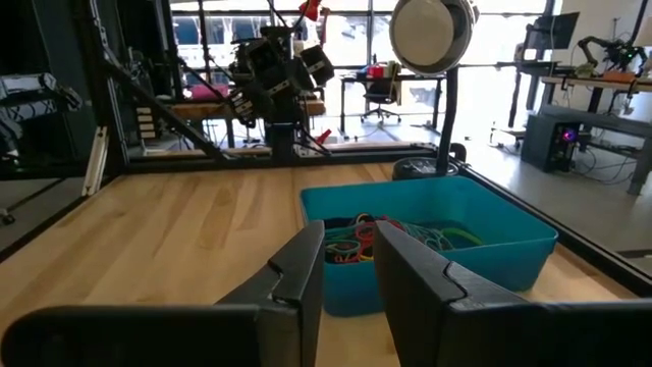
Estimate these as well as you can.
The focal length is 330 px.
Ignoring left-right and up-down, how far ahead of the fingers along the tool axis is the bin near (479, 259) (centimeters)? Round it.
17 cm.
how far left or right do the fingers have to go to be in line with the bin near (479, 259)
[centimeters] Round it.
Close to 14 cm to the right.
